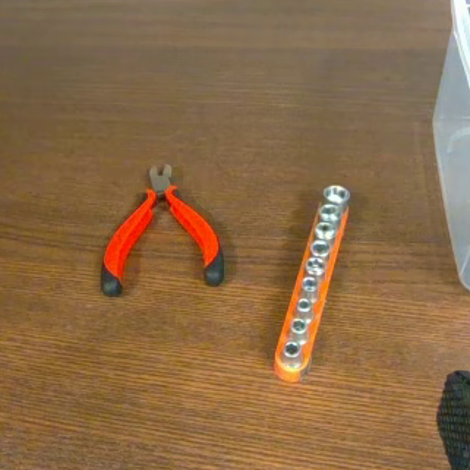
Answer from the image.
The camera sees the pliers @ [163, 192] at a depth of 32.0 cm.
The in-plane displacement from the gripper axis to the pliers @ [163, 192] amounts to 3.7 cm left and 4.5 cm down.
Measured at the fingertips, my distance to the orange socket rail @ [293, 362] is 14.1 cm.
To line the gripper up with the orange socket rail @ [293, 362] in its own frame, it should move 3.7 cm right and 8.5 cm down.
